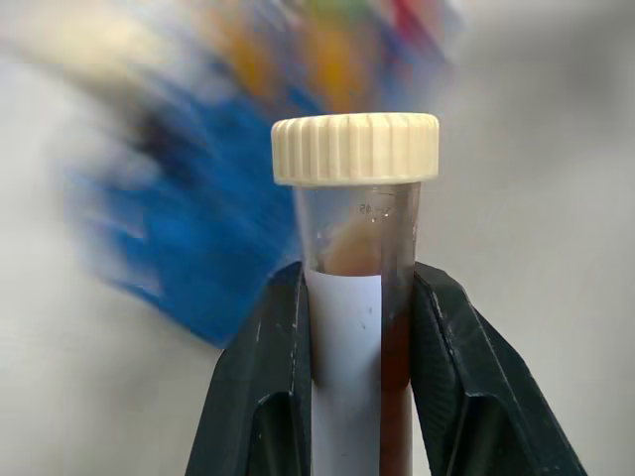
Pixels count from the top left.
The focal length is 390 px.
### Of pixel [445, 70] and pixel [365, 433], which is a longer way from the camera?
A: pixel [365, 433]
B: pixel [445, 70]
B

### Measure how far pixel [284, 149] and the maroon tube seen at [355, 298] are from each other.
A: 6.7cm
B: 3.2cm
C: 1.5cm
B

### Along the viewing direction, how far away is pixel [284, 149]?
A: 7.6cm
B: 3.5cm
A

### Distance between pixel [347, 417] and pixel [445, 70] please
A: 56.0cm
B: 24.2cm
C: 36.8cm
B

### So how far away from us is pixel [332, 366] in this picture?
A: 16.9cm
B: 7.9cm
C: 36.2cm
B

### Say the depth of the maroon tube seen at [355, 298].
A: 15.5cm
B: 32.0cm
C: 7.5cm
C

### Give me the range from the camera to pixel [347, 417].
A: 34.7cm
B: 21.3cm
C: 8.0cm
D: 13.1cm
C

